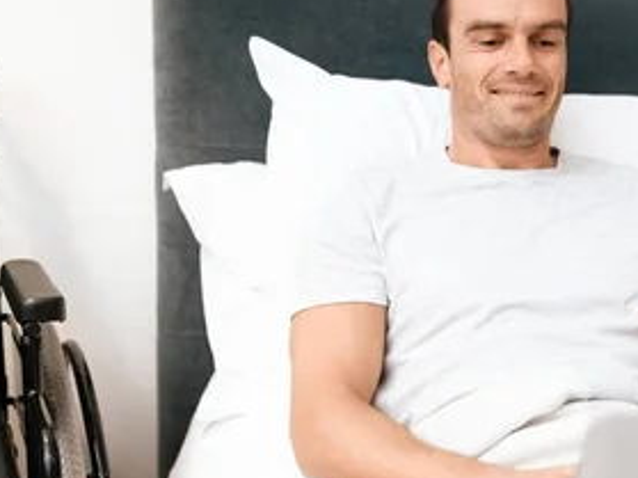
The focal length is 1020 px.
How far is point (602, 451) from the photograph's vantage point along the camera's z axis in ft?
2.00

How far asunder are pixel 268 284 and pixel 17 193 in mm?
456

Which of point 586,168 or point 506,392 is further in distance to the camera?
point 586,168

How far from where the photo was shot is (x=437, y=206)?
127 cm

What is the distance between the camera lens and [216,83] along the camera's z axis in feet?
4.99

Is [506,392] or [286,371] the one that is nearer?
[506,392]

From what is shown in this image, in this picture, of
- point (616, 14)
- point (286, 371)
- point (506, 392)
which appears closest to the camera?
point (506, 392)

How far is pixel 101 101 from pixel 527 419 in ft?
2.81

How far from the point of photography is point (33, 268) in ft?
4.07

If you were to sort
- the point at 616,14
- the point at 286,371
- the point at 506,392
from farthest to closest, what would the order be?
1. the point at 616,14
2. the point at 286,371
3. the point at 506,392

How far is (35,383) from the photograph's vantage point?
1.19 meters

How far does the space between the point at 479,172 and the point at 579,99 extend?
0.29m

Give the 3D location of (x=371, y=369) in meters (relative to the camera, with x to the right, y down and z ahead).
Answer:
(0.06, 0.15, 1.17)

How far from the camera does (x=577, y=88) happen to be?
1580mm

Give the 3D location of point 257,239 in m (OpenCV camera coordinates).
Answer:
(-0.08, 0.00, 1.42)

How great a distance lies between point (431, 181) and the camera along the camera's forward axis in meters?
1.30

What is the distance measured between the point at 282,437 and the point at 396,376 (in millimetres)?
152

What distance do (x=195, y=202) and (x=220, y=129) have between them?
13cm

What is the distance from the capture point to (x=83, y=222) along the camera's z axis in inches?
64.1

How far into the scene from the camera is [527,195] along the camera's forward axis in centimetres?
129

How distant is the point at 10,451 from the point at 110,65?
586 millimetres

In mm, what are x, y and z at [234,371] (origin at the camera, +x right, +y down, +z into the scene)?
(-111, 176, 1367)
